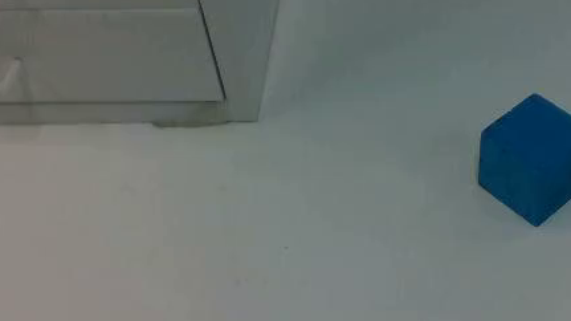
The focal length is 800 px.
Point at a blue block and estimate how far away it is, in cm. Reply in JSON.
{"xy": [538, 149], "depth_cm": 45.5}
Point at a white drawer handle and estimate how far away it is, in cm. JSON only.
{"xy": [15, 69], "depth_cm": 51.3}
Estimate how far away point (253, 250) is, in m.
0.479
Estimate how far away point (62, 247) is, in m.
0.485
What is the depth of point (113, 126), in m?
0.550
